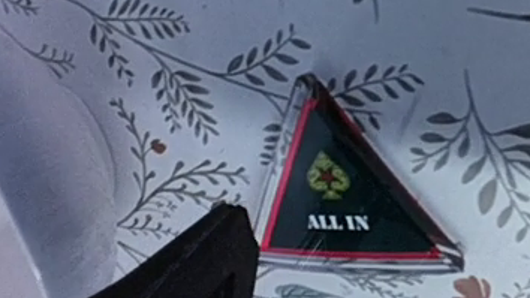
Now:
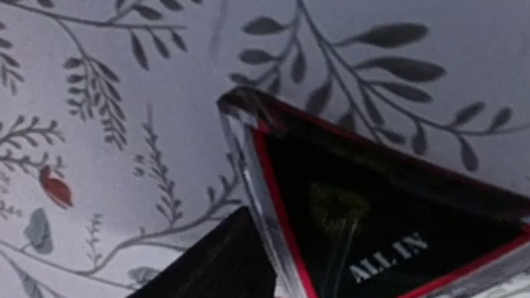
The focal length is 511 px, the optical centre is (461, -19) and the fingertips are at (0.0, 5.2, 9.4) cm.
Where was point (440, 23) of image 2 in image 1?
out of view
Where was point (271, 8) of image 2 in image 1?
[450, 107]
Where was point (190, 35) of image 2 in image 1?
[384, 119]
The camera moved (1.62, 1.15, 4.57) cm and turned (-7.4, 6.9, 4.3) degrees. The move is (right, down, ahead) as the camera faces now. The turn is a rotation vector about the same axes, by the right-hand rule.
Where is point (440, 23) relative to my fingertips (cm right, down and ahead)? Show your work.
Match in image 1: out of view, so can't triangulate
Depth by eye ≈ 8.4 cm
Right of the camera = (x - centre x) * depth / focal length = (440 - 461) * 8.4 / 511 = -0.3 cm
Down from the camera = (y - centre y) * depth / focal length = (23 - (-19)) * 8.4 / 511 = 0.7 cm
Offset = (right, down, depth) - fingertips = (-0.3, 0.7, 8.4) - (0.0, 5.2, 9.4) = (-0.3, -4.5, -1.0) cm
Between the fingers? no
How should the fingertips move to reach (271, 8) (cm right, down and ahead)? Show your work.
Match in image 1: (450, 107)
Lens distortion: small
With the camera's turn undone = (450, 107) rotated by (7.4, -6.9, -4.3) degrees = (396, 42)
Disparity in x = 396 - 271 = 125 px
Pixels from centre = 396 - 461 = -65 px
Depth = (focal length * move right - pixels from centre * move ahead) / disparity = (511 * 1.62 - (-65) * 4.57) / 125 = (827.82 - (-297.05)) / 125 = 1124.87 / 125 = 9.0 cm
Right of the camera ≈ -3.5 cm
Down from the camera ≈ 0.5 cm
Offset = (right, down, depth) - fingertips = (-3.5, 0.5, 9.0) - (0.0, 5.2, 9.4) = (-3.5, -4.7, -0.4) cm
Between the fingers? no
